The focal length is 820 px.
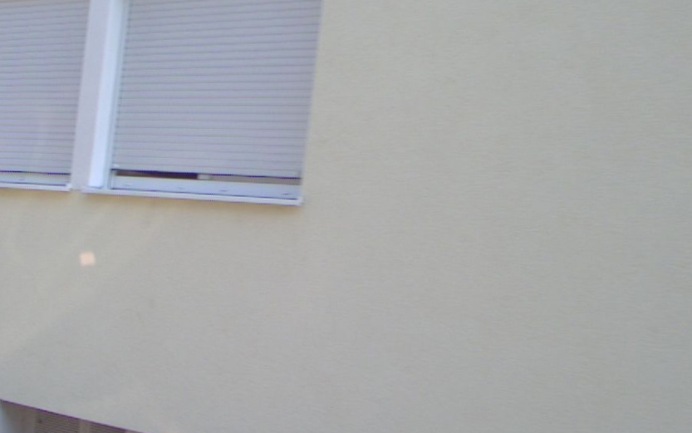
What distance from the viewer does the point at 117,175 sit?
478 cm

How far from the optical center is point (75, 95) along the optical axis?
4951 millimetres

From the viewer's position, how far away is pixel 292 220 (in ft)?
13.7

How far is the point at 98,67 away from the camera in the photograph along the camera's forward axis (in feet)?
15.7

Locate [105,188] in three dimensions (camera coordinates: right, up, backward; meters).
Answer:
(-1.44, 0.17, -4.79)

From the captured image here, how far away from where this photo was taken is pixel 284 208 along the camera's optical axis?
4.17m

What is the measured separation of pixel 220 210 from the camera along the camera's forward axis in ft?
14.3

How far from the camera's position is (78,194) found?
15.5 feet

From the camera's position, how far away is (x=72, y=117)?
4.94m

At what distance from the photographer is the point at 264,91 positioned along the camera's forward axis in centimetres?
447

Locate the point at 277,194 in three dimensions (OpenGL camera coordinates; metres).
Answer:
(-0.38, 0.11, -4.38)
